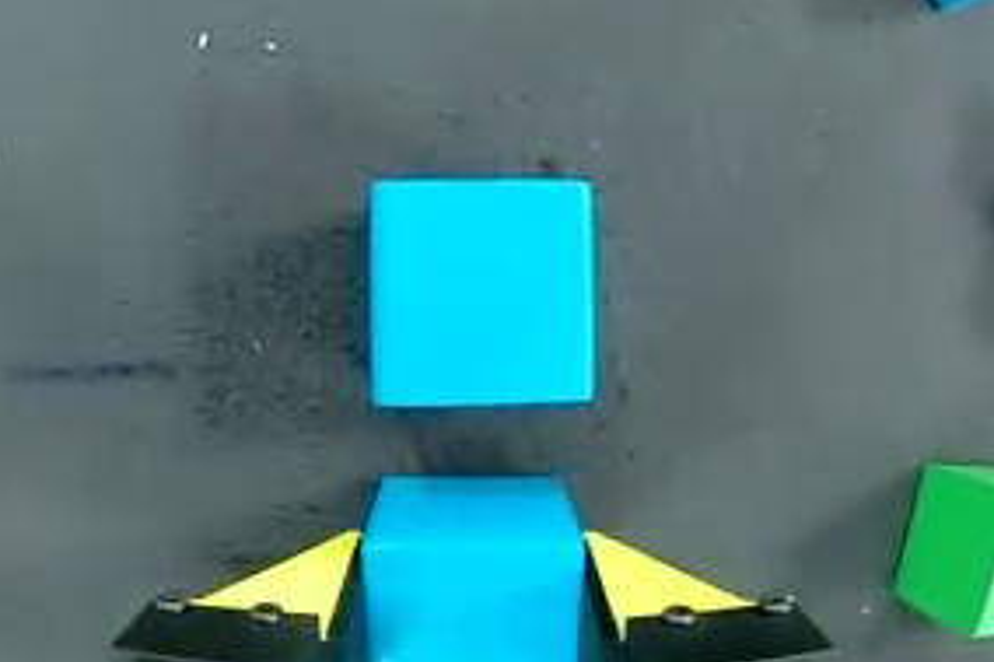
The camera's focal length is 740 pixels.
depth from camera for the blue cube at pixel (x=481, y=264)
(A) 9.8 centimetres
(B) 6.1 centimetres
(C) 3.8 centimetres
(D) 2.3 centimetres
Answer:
(A)
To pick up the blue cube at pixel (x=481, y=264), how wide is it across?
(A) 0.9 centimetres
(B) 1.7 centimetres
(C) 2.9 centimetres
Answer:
(C)
